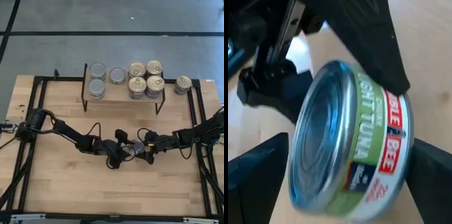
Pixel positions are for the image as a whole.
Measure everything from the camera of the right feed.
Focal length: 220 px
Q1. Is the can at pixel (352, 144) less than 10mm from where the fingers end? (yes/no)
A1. no

